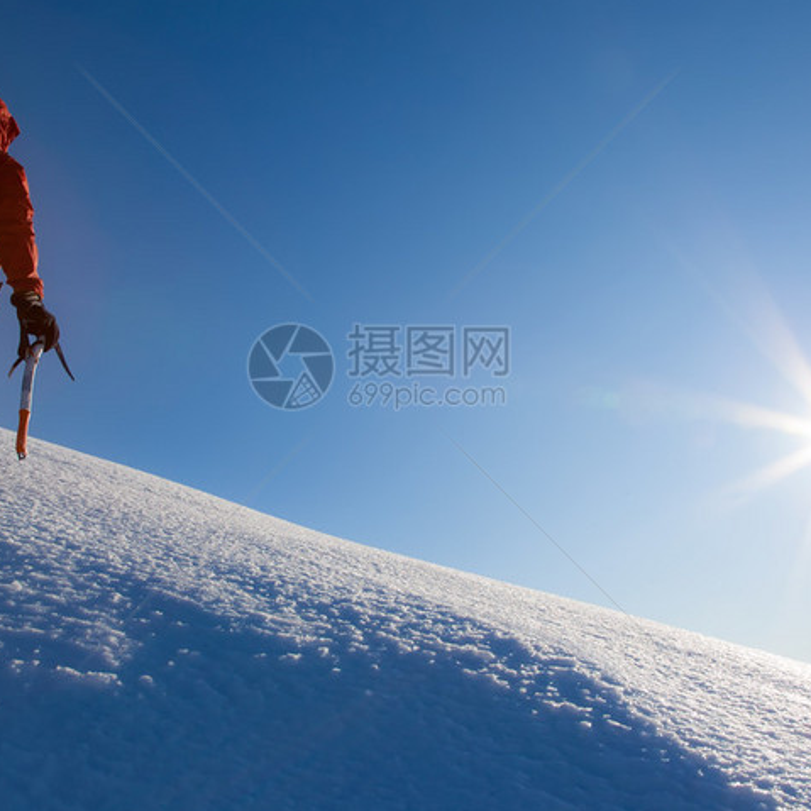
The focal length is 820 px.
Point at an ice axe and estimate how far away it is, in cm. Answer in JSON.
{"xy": [31, 386], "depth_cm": 354.9}
